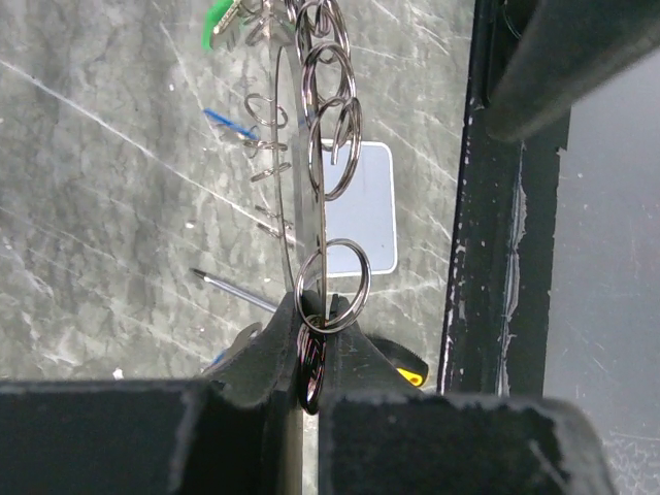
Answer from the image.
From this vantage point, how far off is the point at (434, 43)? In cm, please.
40.4 centimetres
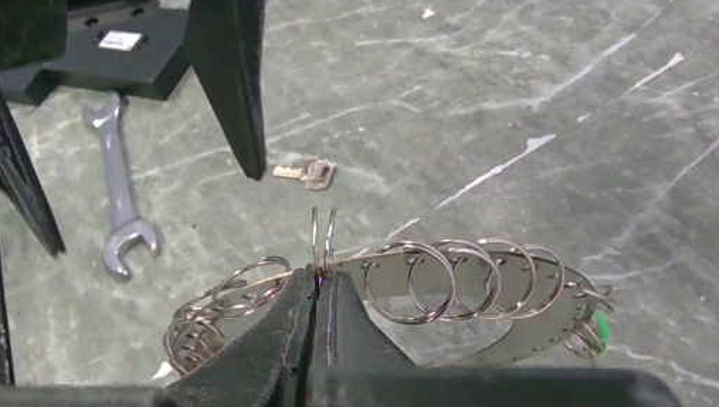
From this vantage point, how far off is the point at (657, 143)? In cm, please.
41.5 centimetres
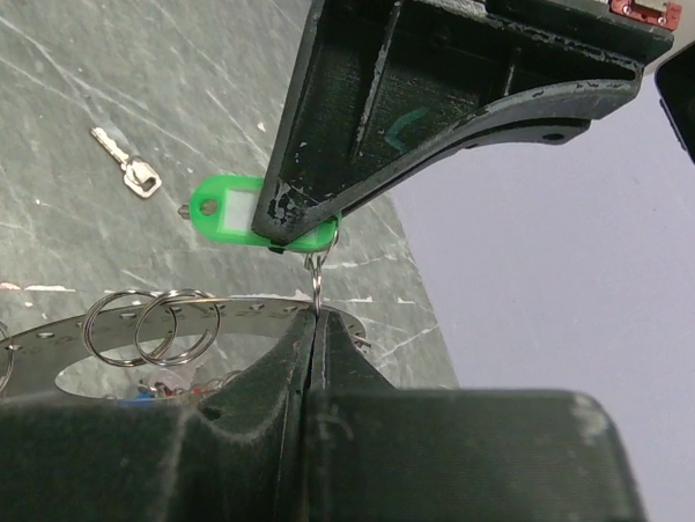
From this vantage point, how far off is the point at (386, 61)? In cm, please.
15.5 centimetres
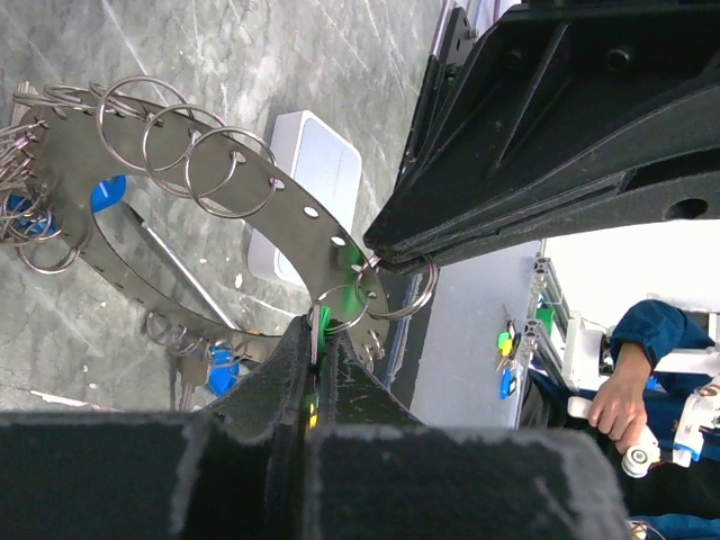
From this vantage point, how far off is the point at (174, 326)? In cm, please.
23.7 centimetres
